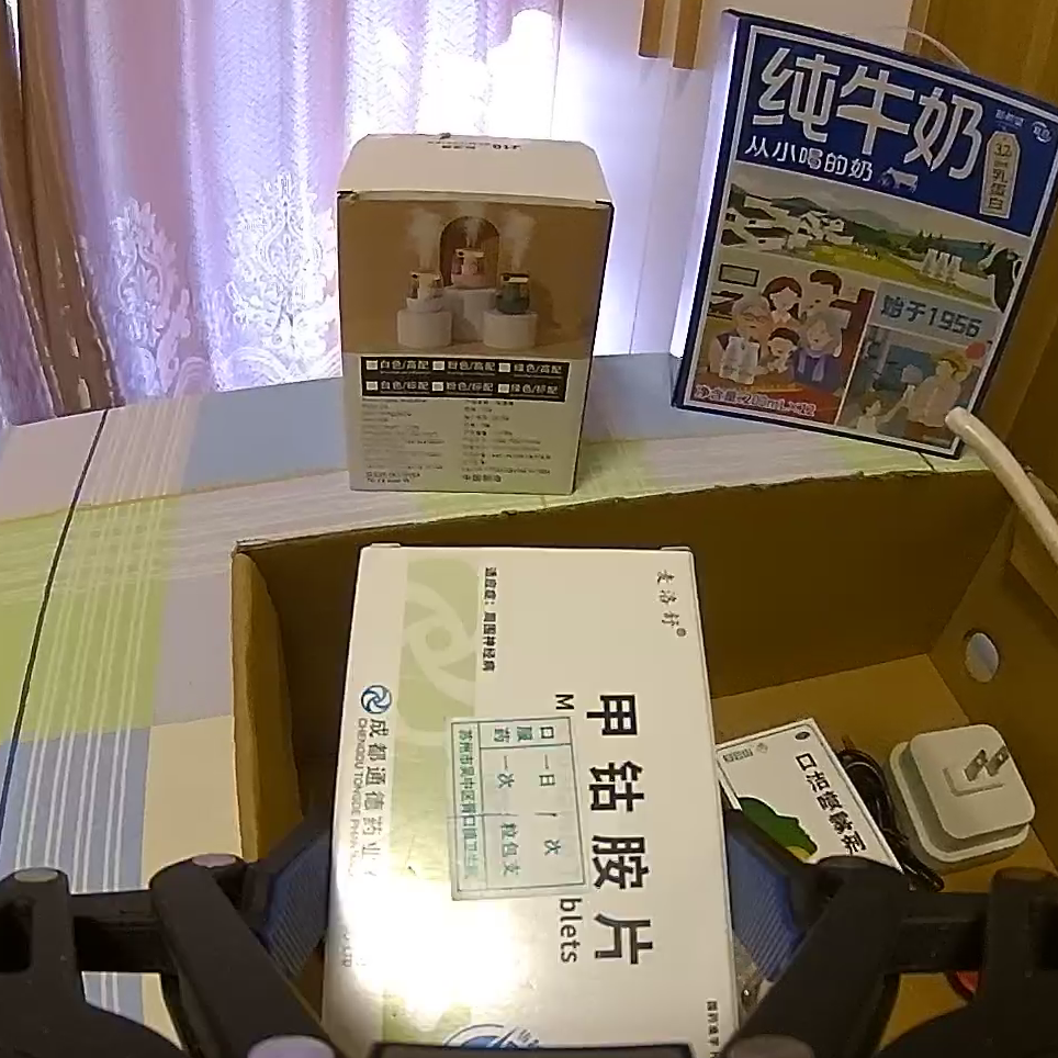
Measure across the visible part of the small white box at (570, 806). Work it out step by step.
Physical span ~ 6.7 cm
Endpoints: (336, 800), (718, 810)
Span in pixels = sqrt((718 - 336)**2 + (810 - 800)**2) = 382 px
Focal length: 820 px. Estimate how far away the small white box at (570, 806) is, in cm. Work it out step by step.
Distance from the camera = focal length * physical span / span in pixels = 820 * 6.7 / 382 = 14.4 cm
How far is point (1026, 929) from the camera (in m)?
0.071
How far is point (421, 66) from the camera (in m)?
1.028
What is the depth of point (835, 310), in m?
0.484
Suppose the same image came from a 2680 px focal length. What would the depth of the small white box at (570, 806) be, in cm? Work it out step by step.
Distance from the camera = focal length * physical span / span in pixels = 2680 * 6.7 / 382 = 47.0 cm
